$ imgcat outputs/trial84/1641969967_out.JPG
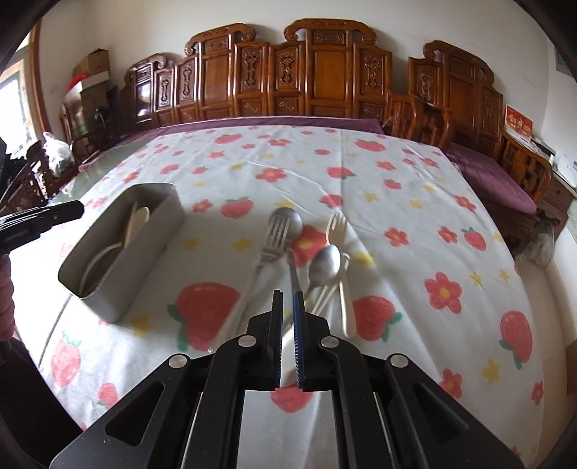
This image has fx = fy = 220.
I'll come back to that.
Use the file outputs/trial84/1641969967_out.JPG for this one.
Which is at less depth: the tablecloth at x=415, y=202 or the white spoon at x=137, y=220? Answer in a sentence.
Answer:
It's the white spoon.
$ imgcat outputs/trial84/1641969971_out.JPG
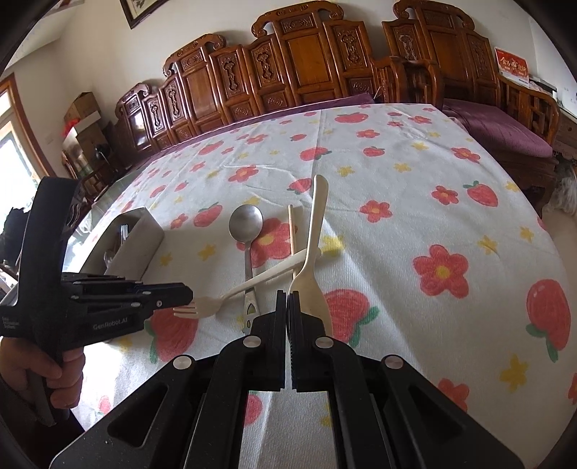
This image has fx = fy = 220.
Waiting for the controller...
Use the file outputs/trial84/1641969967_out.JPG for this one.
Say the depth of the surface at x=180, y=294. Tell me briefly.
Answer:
Roughly 22.0 cm.
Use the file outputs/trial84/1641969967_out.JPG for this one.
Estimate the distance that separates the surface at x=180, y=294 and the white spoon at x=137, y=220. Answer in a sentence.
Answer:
It's about 15.2 cm.
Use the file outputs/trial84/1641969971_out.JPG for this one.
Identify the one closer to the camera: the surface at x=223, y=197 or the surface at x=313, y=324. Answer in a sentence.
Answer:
That's the surface at x=313, y=324.
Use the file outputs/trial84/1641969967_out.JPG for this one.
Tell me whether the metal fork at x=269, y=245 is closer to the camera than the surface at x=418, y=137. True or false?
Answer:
true
